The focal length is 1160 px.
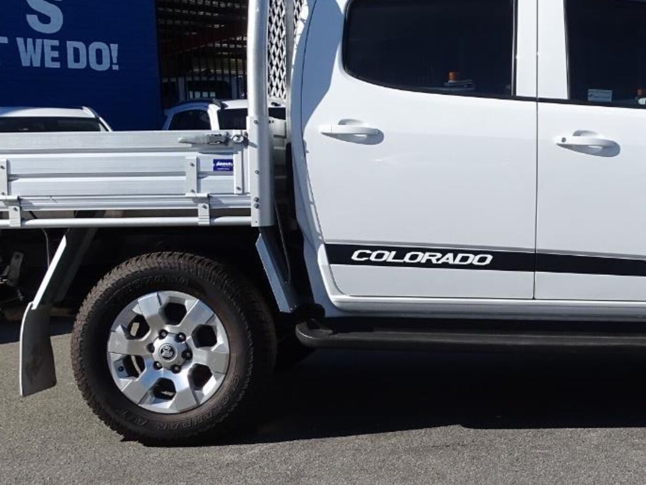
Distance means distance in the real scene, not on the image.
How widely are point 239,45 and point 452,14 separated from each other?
74.5ft

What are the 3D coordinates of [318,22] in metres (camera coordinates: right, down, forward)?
(-0.02, -1.02, 5.46)

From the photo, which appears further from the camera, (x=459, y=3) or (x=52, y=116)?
(x=52, y=116)

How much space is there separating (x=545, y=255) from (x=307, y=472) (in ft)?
4.61

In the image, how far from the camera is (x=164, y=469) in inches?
203

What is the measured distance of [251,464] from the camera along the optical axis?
5.14 m

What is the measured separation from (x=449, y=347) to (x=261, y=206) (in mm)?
1053

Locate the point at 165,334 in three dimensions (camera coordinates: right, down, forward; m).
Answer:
(-0.70, 0.41, 5.41)

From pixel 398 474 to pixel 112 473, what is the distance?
123 centimetres

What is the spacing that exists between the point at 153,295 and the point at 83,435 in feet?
2.90

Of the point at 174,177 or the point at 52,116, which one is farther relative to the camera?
the point at 52,116

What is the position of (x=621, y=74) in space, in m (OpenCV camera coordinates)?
(1.35, -0.76, 5.15)

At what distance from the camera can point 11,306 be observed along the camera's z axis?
5839 millimetres

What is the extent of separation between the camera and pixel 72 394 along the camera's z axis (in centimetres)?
669

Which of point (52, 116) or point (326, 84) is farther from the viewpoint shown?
point (52, 116)

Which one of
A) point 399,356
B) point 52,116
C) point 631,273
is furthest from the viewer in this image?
point 52,116

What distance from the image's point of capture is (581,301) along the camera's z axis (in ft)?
16.9

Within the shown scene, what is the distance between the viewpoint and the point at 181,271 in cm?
534

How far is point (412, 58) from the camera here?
5339mm

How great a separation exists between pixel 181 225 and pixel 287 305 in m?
0.59

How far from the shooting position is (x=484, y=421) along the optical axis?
5.65 m

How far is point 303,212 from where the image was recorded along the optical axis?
5.36 meters

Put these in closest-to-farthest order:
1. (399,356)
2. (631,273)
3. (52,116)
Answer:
(631,273)
(399,356)
(52,116)
